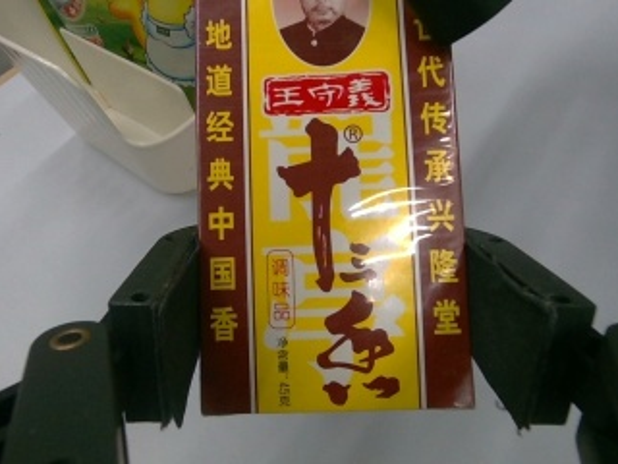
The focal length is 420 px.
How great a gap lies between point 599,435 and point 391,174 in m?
0.05

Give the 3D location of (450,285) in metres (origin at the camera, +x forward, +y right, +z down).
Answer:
(0.082, 0.027, 0.010)

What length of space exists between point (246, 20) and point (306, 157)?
32 mm

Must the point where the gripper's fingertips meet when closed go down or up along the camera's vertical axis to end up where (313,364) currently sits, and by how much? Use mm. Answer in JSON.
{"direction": "down", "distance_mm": 18}

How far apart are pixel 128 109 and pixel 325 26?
0.725 ft

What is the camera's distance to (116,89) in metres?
0.26

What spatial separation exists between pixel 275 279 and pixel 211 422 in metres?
0.12

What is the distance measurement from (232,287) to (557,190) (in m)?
0.19

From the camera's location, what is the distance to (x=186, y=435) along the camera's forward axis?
169 mm

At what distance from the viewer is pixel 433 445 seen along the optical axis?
6.22 inches

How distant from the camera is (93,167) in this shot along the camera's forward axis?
27.0cm

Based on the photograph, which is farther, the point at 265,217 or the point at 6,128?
the point at 6,128

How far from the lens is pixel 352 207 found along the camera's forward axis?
83mm

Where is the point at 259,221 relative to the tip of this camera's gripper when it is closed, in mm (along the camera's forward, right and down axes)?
(-31, -13, -10)

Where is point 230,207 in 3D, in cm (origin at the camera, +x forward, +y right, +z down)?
(8.3, -1.6, -0.5)

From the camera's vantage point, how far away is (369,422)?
0.541 ft

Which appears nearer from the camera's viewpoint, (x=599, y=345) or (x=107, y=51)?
(x=599, y=345)

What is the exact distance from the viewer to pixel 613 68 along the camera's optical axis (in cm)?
25.7

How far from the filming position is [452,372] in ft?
0.27

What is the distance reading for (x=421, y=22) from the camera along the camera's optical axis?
0.282 ft

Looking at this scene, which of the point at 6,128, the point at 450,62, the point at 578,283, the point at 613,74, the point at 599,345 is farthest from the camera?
the point at 6,128

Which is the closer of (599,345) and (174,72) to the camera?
(599,345)

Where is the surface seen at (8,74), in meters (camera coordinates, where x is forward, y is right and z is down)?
(0.395, -0.297, -0.156)

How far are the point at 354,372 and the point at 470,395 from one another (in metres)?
0.02

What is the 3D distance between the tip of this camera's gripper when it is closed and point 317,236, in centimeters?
3.2

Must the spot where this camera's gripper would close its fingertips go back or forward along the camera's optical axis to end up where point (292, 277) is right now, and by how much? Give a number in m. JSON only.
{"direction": "back", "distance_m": 0.032}

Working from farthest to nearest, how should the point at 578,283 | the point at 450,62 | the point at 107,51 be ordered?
the point at 107,51, the point at 578,283, the point at 450,62
